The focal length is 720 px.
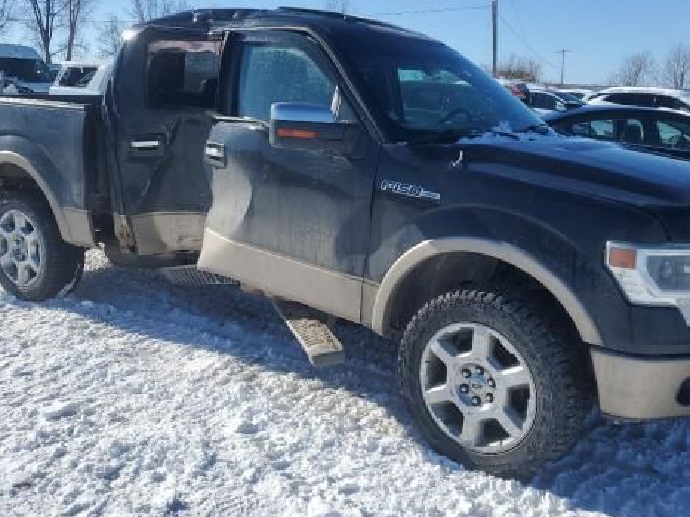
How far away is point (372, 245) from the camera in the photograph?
345cm

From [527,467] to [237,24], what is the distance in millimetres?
2926

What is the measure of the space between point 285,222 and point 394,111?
819 mm

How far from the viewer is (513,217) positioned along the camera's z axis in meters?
2.99

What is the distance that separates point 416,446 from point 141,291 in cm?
312

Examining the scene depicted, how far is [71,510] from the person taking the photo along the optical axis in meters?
2.90

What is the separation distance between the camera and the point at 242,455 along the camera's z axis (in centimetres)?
332

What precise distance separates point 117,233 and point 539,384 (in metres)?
3.12

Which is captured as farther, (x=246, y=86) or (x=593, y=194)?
(x=246, y=86)

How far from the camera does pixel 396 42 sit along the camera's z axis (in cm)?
410

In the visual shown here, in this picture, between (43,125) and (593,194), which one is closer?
(593,194)

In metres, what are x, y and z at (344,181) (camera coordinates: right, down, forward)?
(0.00, -0.38, 3.53)

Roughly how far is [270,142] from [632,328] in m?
1.96

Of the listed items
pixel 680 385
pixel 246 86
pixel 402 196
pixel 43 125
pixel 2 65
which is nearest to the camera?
pixel 680 385

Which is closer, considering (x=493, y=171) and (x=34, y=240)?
(x=493, y=171)

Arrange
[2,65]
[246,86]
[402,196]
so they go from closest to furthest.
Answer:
[402,196]
[246,86]
[2,65]

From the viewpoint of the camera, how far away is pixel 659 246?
2.70 metres

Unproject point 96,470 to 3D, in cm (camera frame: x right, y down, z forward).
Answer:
(-107, 91, 317)

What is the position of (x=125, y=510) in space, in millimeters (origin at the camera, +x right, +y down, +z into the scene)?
(-869, 995, 2905)

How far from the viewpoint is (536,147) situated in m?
3.36

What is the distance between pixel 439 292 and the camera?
3.58m

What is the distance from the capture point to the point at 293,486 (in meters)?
3.08

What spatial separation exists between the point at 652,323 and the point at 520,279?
0.64m
